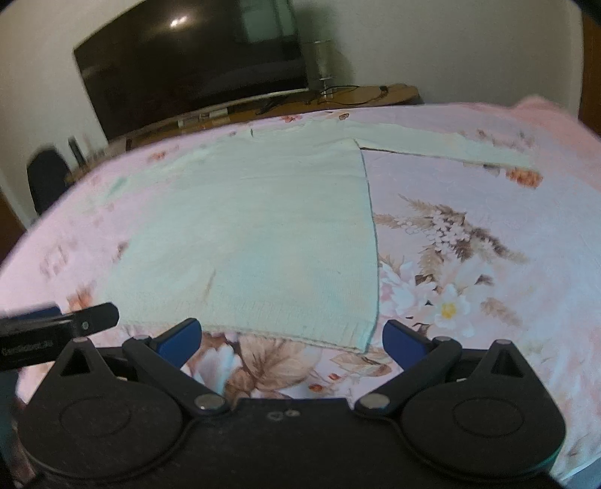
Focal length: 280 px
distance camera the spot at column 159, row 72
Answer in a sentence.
Seen from the camera, the spot at column 159, row 72 lies at a depth of 99.7cm.
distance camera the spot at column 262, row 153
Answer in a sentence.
Seen from the camera, the spot at column 262, row 153 lies at a depth of 55.0cm.
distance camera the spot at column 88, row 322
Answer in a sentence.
Seen from the camera, the spot at column 88, row 322 lies at a depth of 13.8cm.
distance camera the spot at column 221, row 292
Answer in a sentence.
Seen from the camera, the spot at column 221, row 292 lies at a depth of 30.0cm.
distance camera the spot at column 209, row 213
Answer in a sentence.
Seen from the camera, the spot at column 209, row 213 lies at a depth of 42.1cm.
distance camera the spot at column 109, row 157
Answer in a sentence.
Seen from the camera, the spot at column 109, row 157 lies at a depth of 128.0cm.
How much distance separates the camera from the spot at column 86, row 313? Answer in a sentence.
The distance from the camera to the spot at column 86, row 313 is 14.1cm.
